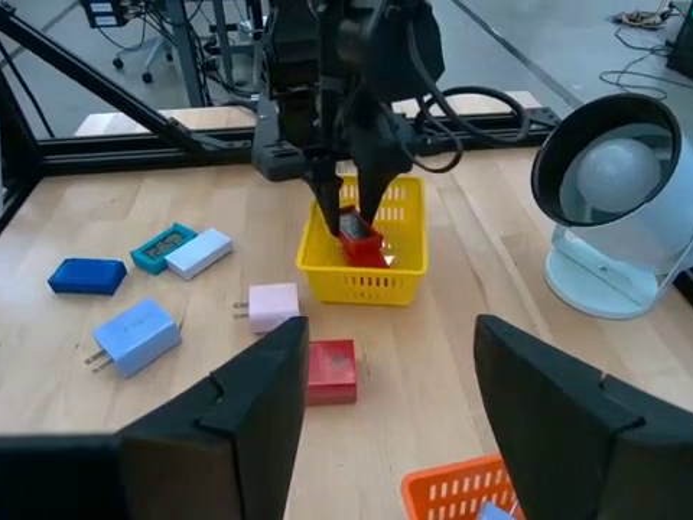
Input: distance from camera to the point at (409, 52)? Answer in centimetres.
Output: 32.4 cm
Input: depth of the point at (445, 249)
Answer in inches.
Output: 19.7 in
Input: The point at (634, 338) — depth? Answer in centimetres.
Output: 40.6 cm
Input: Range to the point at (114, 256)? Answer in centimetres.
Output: 50.4 cm
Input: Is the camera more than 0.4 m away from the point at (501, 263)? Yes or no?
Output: yes
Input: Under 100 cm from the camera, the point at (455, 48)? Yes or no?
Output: no
